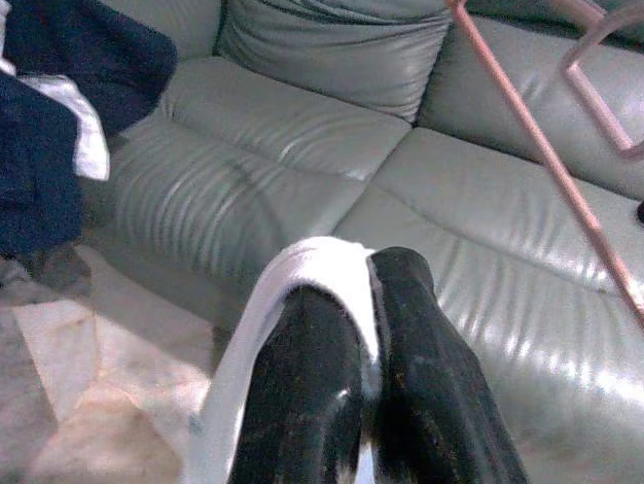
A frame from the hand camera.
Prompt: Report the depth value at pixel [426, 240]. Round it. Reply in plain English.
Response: Its depth is about 0.59 metres.

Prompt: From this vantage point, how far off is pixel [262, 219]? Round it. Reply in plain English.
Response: The depth is 0.57 metres.

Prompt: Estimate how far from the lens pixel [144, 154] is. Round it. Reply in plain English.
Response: Roughly 0.64 metres from the viewpoint.

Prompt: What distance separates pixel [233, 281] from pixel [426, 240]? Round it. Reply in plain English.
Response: approx 0.28 metres

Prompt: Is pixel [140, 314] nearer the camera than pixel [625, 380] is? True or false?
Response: False

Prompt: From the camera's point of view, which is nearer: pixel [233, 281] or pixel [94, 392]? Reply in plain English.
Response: Pixel [233, 281] is nearer.

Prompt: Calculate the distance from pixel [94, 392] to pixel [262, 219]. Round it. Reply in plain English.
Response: About 0.54 metres, straight-line.

